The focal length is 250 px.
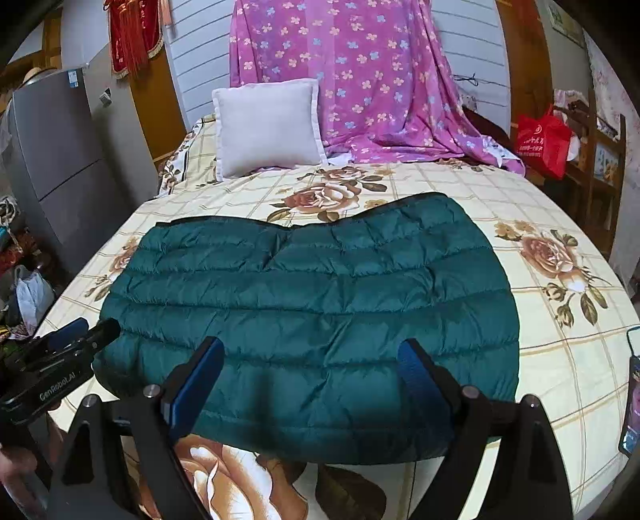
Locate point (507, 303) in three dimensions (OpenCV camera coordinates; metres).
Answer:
(0.164, 0.024, 0.152)

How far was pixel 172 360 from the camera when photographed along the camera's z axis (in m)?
0.170

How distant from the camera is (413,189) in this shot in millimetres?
516

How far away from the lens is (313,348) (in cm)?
16.4

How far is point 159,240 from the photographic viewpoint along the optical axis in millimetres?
304

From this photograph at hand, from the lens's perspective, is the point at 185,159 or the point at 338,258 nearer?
the point at 338,258

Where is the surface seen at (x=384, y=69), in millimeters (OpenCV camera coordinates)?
(306, -823, 697)

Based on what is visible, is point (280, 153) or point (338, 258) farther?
point (280, 153)

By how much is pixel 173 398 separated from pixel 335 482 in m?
0.170

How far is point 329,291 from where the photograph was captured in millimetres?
197

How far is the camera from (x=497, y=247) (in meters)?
0.321

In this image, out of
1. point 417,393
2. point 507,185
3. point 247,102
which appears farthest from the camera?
point 247,102

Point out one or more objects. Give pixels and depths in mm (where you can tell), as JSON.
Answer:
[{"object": "jacket", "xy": [312, 304], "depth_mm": 189}, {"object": "red bag", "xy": [542, 140]}, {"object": "grey fridge", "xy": [53, 160]}]

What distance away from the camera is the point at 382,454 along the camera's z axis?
129 mm

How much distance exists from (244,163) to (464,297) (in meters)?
0.857

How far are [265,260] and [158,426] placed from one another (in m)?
0.192

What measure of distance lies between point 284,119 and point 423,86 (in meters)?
0.585

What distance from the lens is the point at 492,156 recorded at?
665 mm
